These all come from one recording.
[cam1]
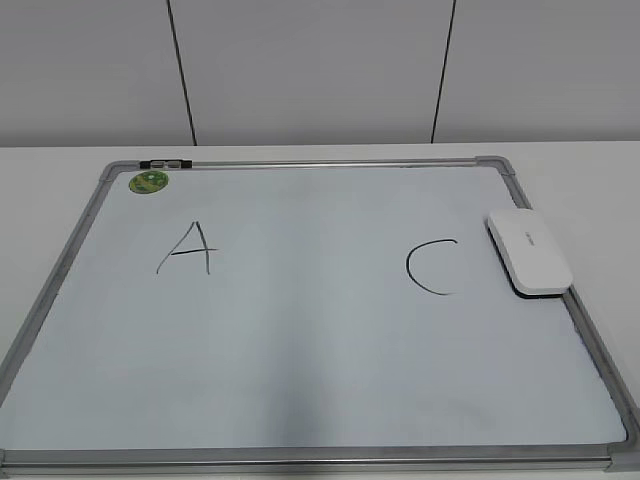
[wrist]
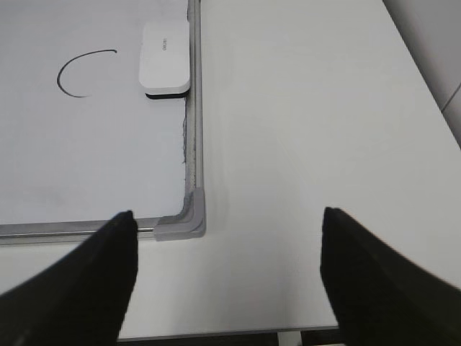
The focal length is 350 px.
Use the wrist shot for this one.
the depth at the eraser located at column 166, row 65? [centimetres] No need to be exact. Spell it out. forty-three centimetres
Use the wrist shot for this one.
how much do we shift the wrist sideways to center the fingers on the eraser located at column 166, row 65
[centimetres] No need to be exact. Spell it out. seven centimetres to the left
